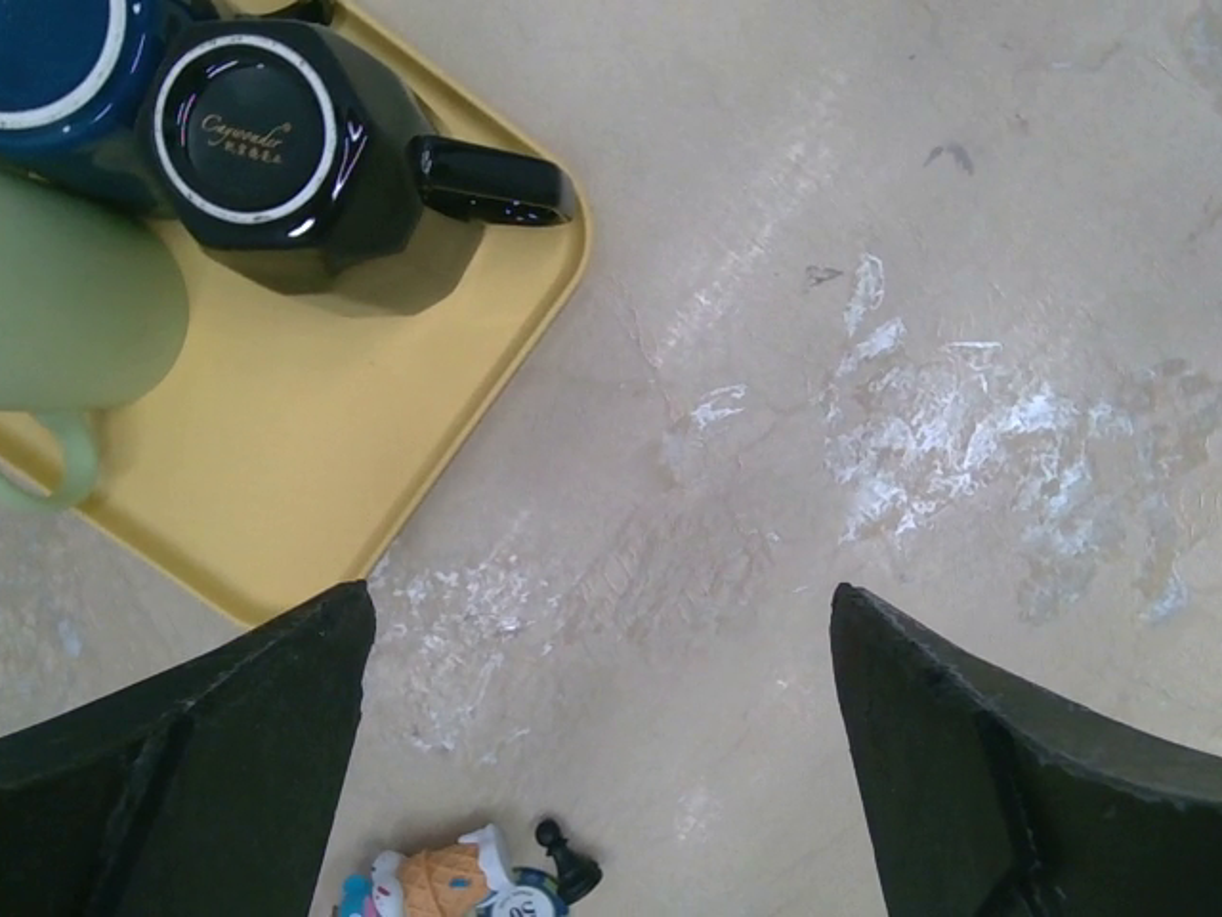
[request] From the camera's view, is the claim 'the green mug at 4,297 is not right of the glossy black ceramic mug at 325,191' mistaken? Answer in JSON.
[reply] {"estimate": "no"}
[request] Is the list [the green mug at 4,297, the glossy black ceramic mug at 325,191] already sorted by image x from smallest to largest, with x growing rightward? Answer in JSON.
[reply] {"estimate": "yes"}
